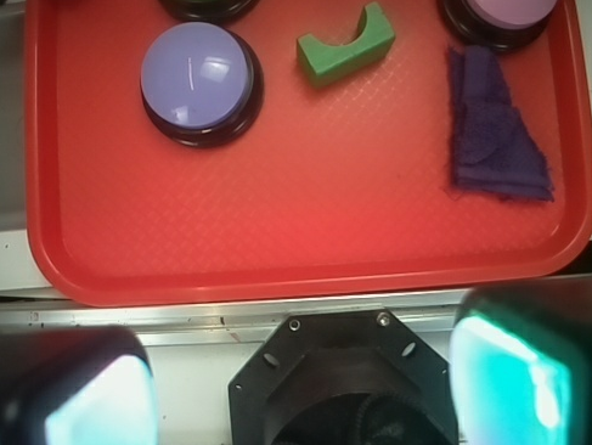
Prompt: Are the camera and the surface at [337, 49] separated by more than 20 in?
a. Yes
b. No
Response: b

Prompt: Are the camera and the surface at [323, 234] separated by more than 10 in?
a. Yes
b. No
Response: a

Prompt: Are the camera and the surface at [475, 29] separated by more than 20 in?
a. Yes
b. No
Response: b

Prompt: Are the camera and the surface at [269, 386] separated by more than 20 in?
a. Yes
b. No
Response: b

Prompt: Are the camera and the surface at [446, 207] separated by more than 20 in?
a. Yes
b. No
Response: b

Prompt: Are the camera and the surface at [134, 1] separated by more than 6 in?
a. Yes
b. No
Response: a

